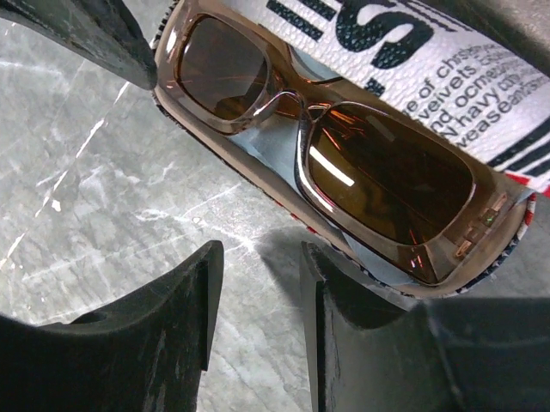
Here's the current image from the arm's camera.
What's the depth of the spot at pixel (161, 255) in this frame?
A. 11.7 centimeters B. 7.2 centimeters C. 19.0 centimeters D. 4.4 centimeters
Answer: C.
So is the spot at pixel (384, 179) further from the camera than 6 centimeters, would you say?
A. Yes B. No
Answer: A.
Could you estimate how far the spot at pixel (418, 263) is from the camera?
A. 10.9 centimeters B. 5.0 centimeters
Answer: A.
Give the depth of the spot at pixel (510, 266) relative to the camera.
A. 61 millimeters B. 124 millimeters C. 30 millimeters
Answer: B.
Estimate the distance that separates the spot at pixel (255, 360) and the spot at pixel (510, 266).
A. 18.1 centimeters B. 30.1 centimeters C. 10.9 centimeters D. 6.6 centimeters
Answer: C.
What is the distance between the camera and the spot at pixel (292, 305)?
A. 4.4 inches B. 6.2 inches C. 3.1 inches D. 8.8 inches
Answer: B.
